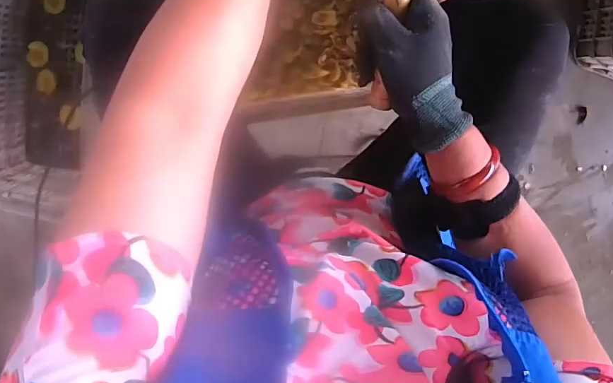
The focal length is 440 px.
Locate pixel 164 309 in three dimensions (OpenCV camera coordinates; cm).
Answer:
(-7.1, 6.1, 20.5)

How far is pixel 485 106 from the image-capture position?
45.9 centimetres

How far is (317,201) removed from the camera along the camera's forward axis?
414 mm

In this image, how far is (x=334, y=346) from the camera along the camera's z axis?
256 millimetres

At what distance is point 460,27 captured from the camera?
48.6 centimetres

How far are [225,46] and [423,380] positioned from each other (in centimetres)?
25.3

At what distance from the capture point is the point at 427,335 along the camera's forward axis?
27.2 centimetres

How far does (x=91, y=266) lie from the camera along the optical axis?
0.628 feet

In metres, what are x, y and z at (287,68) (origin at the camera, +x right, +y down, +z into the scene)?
(-0.034, -0.215, 0.745)

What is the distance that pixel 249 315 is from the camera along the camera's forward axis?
9.62 inches

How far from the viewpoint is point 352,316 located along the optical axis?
0.28 meters

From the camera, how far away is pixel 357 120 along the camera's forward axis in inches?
35.85

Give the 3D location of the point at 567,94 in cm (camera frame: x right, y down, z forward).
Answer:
(59.6, -20.3, 84.5)
